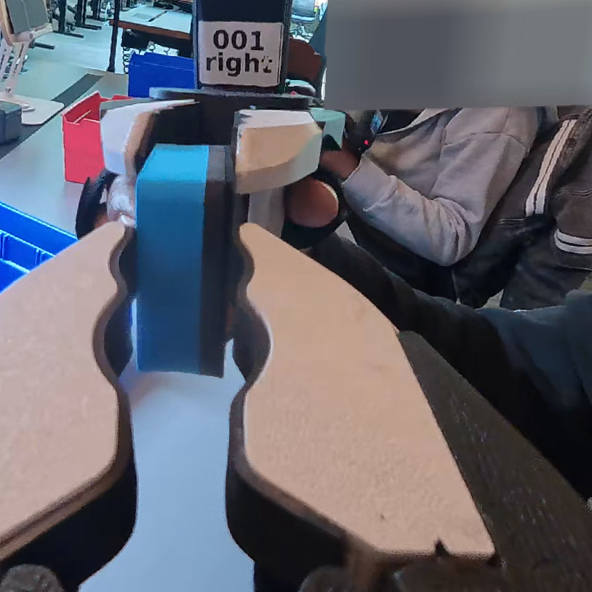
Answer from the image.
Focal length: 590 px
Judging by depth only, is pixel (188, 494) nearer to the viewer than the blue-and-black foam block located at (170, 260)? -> No
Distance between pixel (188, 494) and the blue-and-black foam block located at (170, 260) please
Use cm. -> 32.1
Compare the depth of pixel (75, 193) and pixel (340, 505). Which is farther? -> pixel (75, 193)
